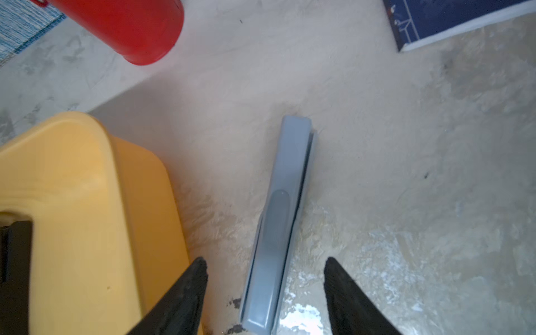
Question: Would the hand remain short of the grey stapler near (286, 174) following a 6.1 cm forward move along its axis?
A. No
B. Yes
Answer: A

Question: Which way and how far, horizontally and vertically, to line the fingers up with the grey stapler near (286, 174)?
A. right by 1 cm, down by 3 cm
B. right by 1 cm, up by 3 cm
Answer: B

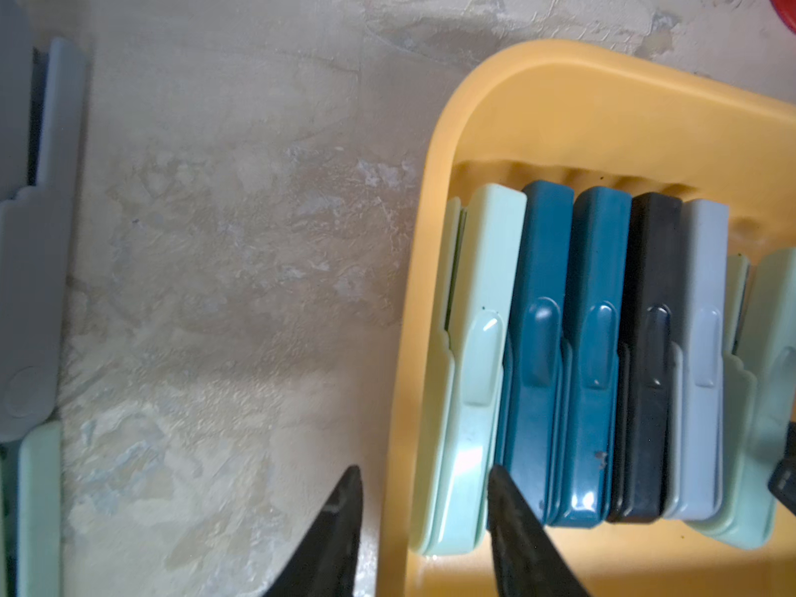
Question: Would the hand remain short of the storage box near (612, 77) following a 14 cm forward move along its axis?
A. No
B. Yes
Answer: A

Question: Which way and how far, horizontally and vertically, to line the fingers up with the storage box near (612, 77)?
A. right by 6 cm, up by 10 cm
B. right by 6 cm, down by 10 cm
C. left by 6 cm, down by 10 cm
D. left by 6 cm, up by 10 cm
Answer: A

